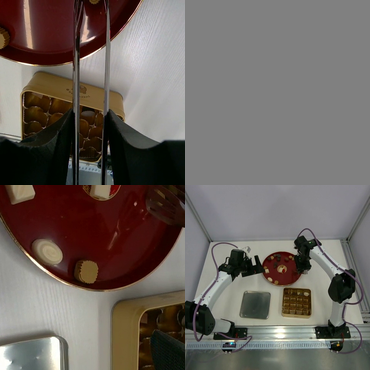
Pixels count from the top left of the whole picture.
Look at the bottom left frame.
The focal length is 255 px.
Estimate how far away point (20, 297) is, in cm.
30.0
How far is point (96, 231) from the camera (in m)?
0.332
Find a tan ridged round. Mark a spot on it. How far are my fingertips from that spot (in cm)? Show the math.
Where the fingertips would meet: at (72, 335), depth ≈ 14.9 cm
Tan ridged round: at (86, 271), depth ≈ 31.4 cm
Ahead = object depth - fingertip depth = 31.4 - 14.9 = 16.5 cm
Right of the fingertips ≈ 1.4 cm
Down from the fingertips ≈ -5.8 cm
Straight-line distance = √(ahead² + right² + down²) = √(16.5² + 1.4² + (-5.8)²) = 17.5 cm
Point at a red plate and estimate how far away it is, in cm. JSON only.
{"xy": [77, 225], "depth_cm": 31.7}
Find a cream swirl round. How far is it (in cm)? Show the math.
Pixel: (47, 251)
Edges: (34, 240), (59, 263)
Size in pixels = √((59 - 34)² + (263 - 240)²) = 34 px
Physical size ≈ 3.8 cm
Distance = focal length × physical size / size in pixels = 255 × 3.8 / 34 = 28.5 cm
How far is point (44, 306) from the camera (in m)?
0.317
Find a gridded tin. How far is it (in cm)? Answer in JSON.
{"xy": [124, 341], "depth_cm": 35.6}
